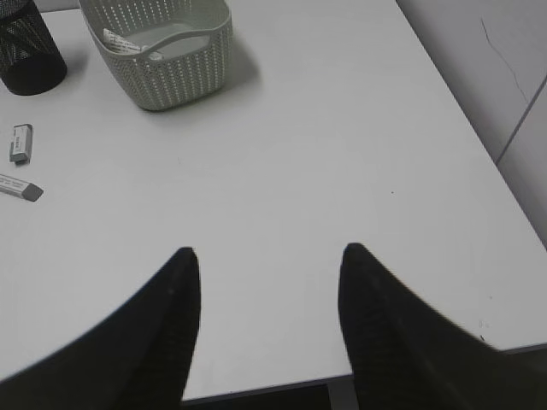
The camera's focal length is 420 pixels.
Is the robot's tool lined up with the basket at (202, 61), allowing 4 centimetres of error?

No.

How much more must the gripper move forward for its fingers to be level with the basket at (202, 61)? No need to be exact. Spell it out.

Thirty-eight centimetres.

